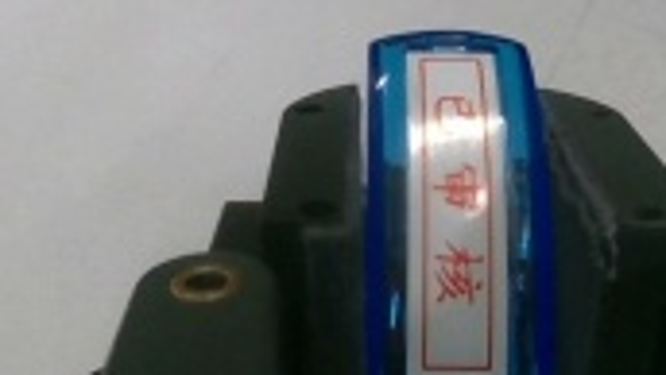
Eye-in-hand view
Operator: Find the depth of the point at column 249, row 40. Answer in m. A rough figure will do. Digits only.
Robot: 0.26
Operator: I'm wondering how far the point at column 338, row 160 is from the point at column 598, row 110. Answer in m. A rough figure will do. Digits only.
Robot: 0.04
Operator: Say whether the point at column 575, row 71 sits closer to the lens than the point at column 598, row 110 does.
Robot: no
